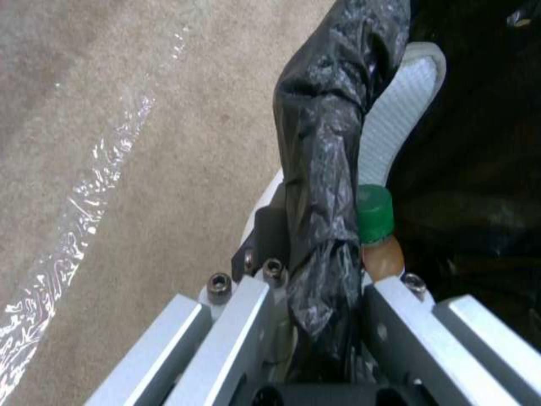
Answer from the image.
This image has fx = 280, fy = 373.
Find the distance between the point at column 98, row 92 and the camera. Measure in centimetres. 43.2 centimetres
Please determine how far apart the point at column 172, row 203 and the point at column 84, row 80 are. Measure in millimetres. 204 millimetres
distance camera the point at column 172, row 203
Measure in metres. 0.417 metres
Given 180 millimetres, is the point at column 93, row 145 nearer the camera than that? no
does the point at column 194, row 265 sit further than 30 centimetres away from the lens yes
